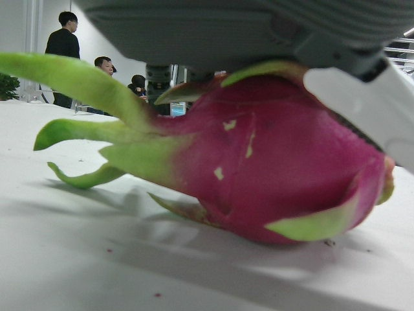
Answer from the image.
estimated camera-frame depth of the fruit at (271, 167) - 4.8 inches
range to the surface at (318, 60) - 3.3 inches
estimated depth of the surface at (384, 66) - 3.2 inches
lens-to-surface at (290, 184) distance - 4.8 inches
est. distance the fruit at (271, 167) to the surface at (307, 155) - 0.6 inches
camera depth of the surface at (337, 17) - 2.8 inches
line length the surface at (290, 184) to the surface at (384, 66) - 2.2 inches
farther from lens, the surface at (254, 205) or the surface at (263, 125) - The surface at (254, 205)
